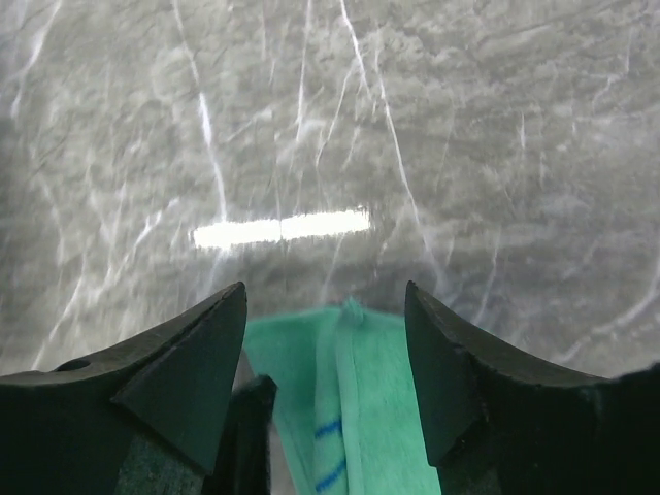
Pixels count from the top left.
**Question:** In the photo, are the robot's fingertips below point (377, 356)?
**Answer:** no

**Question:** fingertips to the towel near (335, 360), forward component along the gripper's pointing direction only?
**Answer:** 0.011 m

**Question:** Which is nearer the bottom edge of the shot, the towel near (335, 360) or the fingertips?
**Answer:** the towel near (335, 360)

